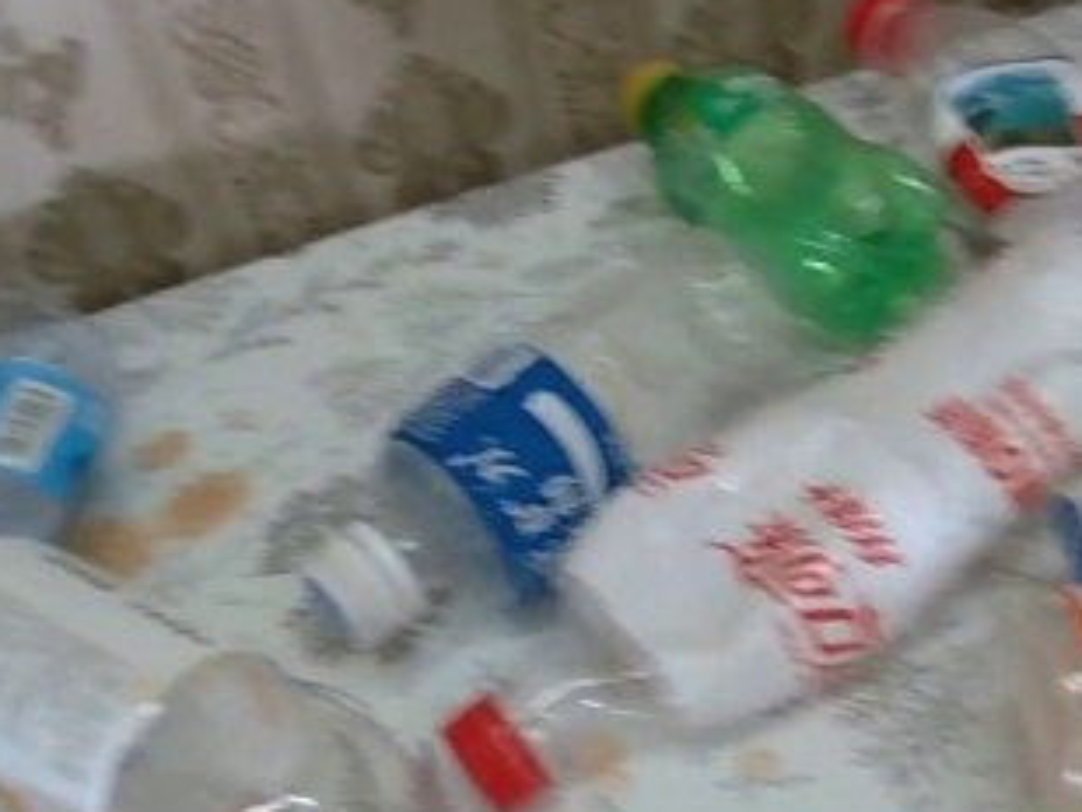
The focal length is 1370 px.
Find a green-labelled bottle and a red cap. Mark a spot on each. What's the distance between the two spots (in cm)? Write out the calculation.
Green-labelled bottle: pixel (835, 218), depth ≈ 43.6 cm
Red cap: pixel (484, 743), depth ≈ 33.9 cm
Offset in the image plane ≈ 18.4 cm
Depth offset = 43.6 - 33.9 = 9.7 cm
Total distance = sqrt(offset in the image plane^2 + depth offset^2) = sqrt(18.4^2 + 9.7^2) = 20.8 cm
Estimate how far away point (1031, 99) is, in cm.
47.5
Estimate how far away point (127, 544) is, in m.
0.457
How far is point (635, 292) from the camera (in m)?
0.391
